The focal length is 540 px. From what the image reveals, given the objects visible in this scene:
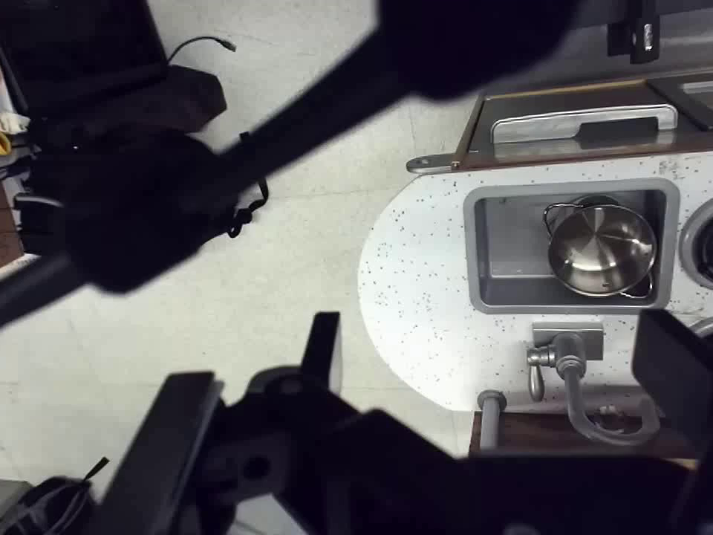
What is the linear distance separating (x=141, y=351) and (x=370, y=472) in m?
1.939

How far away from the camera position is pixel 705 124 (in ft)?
2.149

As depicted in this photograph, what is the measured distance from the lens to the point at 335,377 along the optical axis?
133 mm

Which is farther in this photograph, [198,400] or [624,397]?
[624,397]

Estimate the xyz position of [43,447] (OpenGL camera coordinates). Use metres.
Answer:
(-1.251, -0.725, -2.292)

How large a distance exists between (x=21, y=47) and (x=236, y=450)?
1251mm

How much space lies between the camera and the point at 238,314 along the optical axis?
1677 mm

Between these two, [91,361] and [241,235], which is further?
[91,361]

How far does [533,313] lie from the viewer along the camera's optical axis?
75.4 centimetres

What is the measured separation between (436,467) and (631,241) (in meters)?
0.683

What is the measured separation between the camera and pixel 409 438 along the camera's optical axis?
3.56 inches

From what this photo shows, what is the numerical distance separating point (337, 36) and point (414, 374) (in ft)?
2.573

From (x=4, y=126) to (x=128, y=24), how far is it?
353mm

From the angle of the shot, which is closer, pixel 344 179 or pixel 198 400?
pixel 198 400

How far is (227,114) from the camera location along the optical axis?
1.400 meters

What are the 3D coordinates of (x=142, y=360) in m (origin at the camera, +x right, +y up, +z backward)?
(-0.716, -0.314, -1.891)

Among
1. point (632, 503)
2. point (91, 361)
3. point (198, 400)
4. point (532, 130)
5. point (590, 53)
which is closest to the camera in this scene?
point (632, 503)

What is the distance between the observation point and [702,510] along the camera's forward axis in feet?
0.227

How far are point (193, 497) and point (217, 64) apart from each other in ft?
4.583

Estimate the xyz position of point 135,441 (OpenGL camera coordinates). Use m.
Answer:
(-0.038, -0.031, -0.099)

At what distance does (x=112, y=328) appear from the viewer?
1855mm

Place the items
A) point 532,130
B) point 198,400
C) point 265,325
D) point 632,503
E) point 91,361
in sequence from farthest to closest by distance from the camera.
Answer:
1. point 91,361
2. point 265,325
3. point 532,130
4. point 198,400
5. point 632,503

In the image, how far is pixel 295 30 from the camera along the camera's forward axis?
4.109 ft
